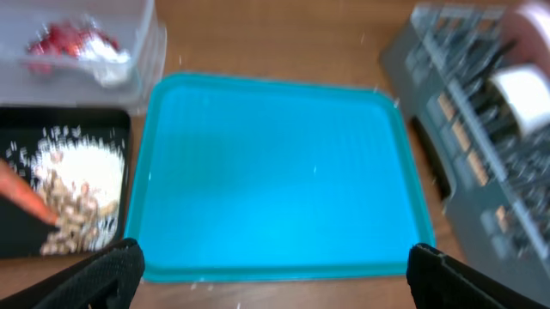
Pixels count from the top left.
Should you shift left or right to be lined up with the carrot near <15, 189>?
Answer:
I'm going with left.
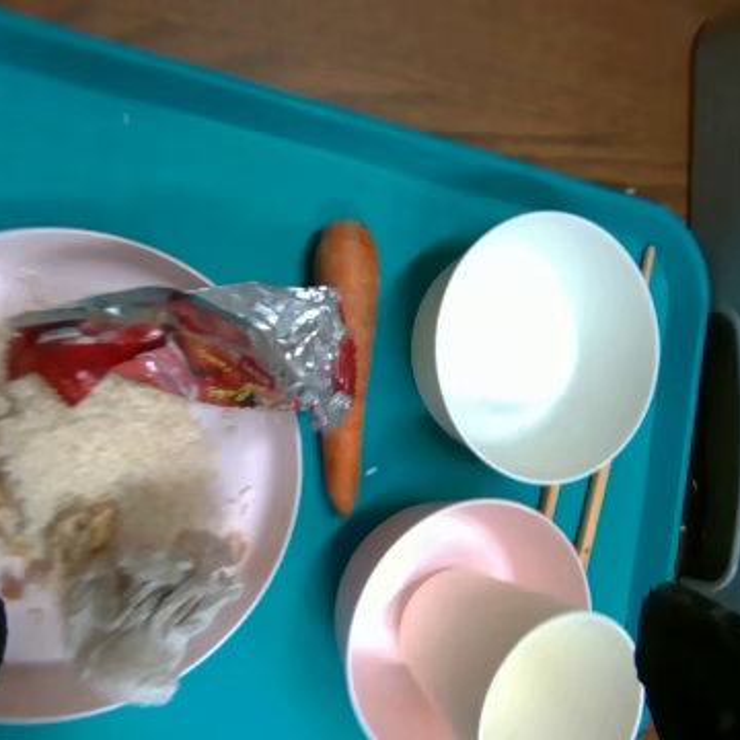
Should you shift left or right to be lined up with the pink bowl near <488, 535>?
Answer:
I'm going with right.
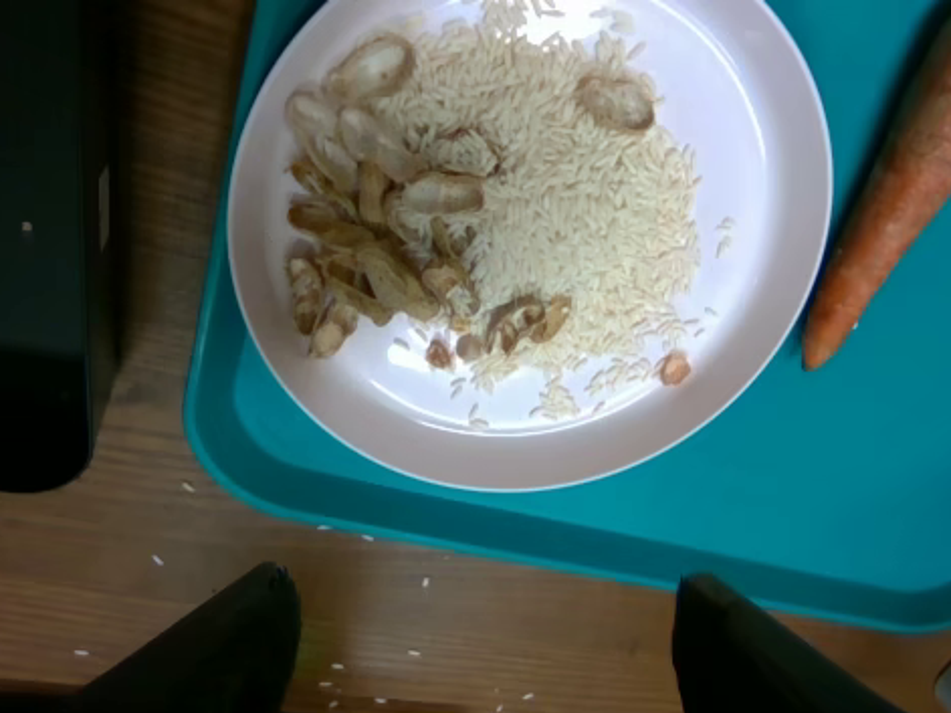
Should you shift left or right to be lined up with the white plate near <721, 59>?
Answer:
I'm going with right.
